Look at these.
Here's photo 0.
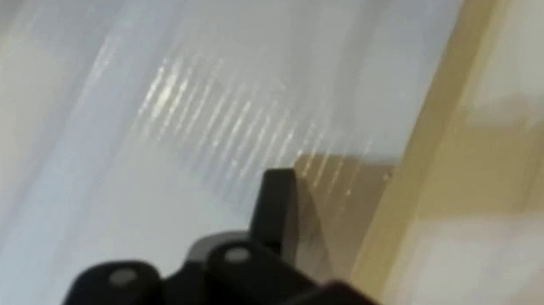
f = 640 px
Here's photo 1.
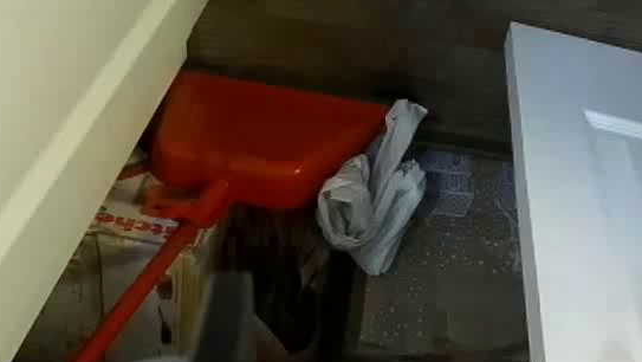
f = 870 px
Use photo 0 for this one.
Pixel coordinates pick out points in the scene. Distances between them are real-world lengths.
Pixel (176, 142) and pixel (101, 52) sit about 36 mm from each other.
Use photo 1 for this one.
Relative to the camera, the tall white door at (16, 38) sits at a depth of 536 mm.
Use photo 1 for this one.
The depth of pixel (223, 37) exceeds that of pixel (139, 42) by 410 mm.
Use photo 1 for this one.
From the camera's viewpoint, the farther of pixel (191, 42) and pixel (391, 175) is pixel (191, 42).
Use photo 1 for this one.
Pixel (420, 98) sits 1265 mm from the camera.
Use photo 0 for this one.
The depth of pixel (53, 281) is 201 mm.
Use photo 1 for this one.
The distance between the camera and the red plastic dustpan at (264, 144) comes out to 1113 mm.
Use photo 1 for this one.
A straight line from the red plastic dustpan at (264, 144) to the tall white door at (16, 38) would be 590 mm long.
